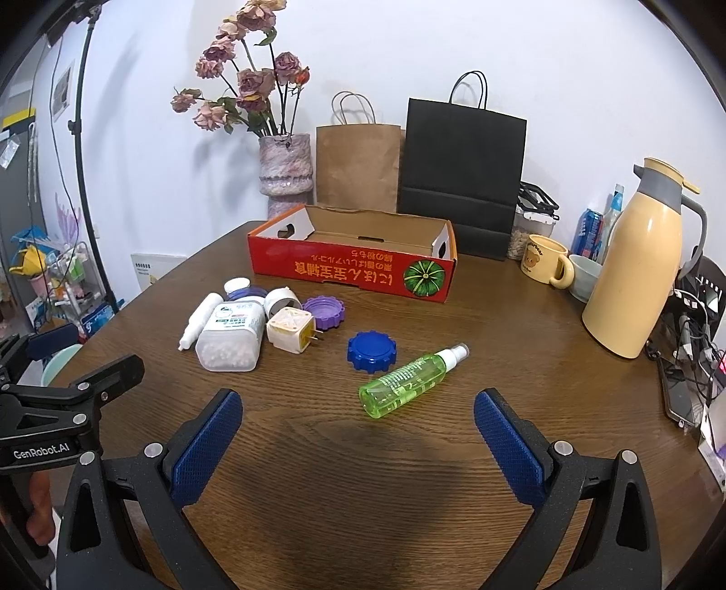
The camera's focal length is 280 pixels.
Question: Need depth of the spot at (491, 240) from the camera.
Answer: 21.4 inches

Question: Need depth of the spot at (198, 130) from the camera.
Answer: 24.8 inches

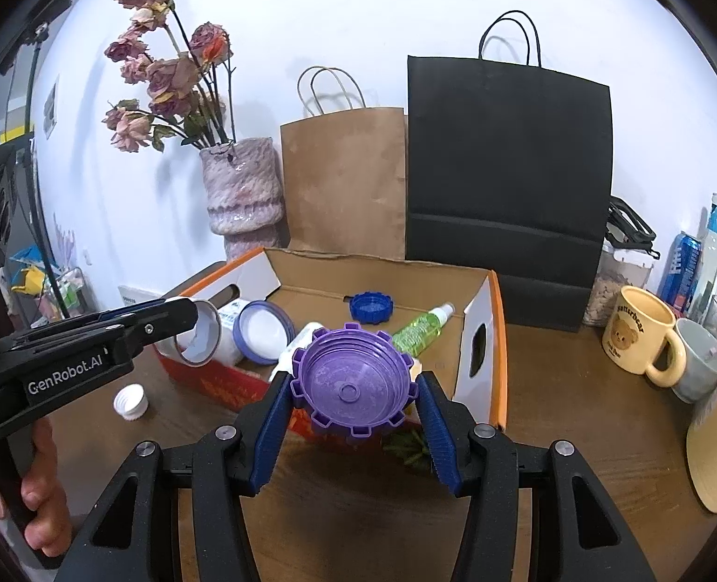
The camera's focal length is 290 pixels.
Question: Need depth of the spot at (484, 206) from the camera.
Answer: 11.5 inches

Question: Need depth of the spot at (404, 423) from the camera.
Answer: 5.7 inches

